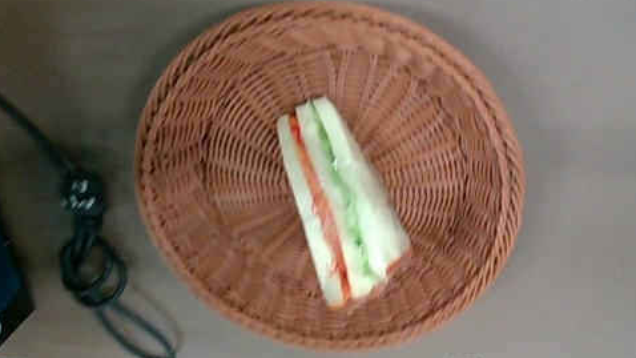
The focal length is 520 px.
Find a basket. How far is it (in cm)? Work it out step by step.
Location: (210, 113)
Edges: (136, 175), (523, 175)
Size in the image = 523 - 136 = 387 px
Physical size: about 28.8 cm
Depth = focal length * physical size / size in the image = 520 * 28.8 / 387 = 38.7 cm
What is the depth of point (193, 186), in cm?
42.7
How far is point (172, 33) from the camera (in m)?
0.39
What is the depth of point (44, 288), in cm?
51.3
